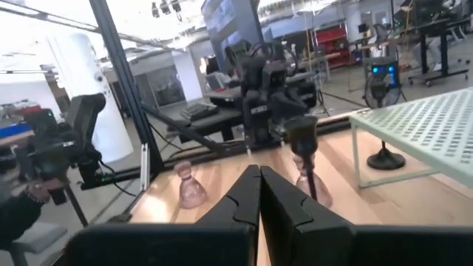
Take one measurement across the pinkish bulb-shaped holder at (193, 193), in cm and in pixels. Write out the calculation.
Real size ≈ 10.1 cm
Opposite edges: (187, 161), (194, 207)
Apparent size = √((194 - 187)² + (207 - 161)²) = 47 px
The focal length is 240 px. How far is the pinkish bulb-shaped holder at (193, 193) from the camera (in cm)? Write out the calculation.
Depth = focal length × real size / apparent size = 240 × 10.1 / 47 = 51.6 cm
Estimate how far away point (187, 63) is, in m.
4.211
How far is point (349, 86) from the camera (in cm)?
430.1
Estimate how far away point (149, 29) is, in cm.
416.8
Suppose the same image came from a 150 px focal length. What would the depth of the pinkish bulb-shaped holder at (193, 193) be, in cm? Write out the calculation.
Depth = focal length × real size / apparent size = 150 × 10.1 / 47 = 32.2 cm
